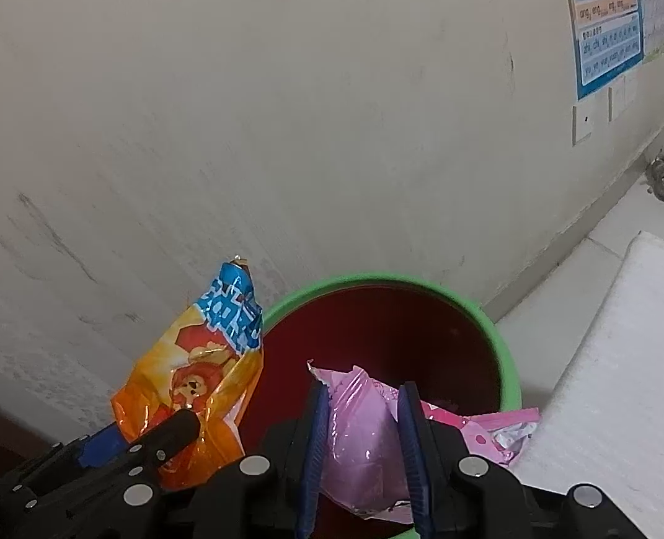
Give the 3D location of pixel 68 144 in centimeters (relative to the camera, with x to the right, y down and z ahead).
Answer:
(-23.6, -11.6, 26.7)

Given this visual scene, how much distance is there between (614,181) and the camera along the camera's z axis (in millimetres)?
789

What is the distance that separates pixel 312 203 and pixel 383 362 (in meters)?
0.199

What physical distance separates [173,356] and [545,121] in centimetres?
65.2

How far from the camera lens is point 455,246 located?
59.1 cm

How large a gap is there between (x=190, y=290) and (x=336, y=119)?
0.245 metres

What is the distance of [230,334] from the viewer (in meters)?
0.199

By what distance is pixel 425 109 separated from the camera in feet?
1.420

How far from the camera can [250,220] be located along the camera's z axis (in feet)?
1.316

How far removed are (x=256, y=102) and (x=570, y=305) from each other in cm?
75.2

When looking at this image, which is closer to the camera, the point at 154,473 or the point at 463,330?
the point at 154,473

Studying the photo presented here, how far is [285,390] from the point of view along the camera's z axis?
37.4cm

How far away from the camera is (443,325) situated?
32.5cm

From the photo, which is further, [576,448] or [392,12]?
[392,12]

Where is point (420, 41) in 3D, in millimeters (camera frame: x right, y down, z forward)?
(96, -268, 379)

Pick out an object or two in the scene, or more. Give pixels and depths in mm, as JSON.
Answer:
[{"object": "soft pink plastic wrapper", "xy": [361, 442], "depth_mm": 109}]

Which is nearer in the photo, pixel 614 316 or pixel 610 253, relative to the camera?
pixel 614 316

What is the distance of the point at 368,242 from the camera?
498 mm
